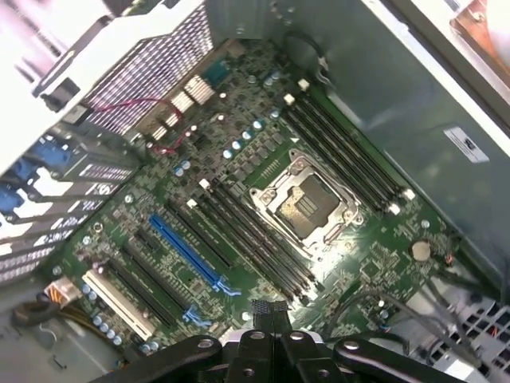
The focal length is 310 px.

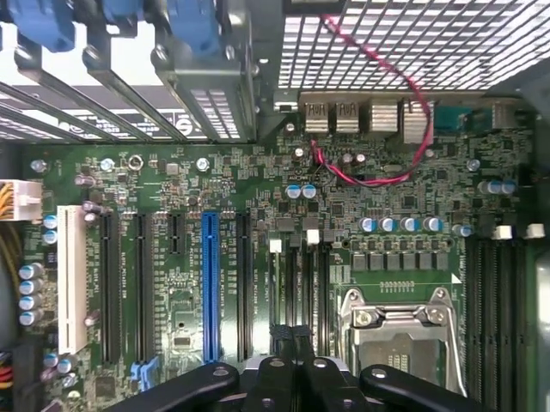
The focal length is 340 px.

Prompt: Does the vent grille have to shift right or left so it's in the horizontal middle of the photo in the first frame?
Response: right

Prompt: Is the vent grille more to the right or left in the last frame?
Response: right

